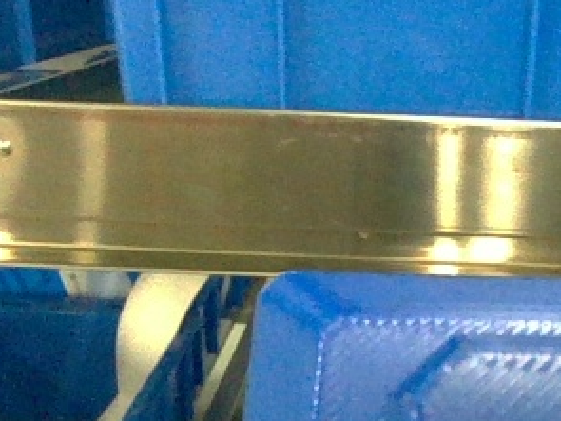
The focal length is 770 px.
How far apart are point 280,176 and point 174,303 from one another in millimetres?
644

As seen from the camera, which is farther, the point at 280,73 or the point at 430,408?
the point at 280,73

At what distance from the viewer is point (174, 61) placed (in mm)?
432

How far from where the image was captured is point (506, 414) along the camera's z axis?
6.3 centimetres

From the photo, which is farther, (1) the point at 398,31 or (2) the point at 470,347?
(1) the point at 398,31

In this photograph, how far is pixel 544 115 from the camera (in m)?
0.413

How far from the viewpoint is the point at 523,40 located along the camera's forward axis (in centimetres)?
39.9

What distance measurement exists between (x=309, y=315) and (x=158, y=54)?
0.374 meters

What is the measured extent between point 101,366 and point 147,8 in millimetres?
774

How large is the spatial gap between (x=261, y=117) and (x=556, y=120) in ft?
0.526

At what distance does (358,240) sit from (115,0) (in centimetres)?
17.6

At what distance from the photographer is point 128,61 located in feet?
1.419

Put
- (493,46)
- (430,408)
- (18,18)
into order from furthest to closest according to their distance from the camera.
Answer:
(18,18) > (493,46) > (430,408)

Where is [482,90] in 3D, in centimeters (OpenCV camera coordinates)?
(10.9, -6.5, 41.3)

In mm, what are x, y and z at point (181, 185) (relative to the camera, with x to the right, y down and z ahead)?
(-52, -13, 431)

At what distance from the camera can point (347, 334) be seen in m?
0.068

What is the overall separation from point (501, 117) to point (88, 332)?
80.5 centimetres

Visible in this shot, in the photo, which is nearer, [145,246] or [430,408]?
[430,408]

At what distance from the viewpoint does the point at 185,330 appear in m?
1.031

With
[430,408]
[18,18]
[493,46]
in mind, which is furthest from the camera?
[18,18]

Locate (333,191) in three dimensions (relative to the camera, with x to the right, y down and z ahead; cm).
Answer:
(2.9, -1.0, 42.0)

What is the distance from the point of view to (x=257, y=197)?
0.427 m

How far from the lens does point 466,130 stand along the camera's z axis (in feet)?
1.307
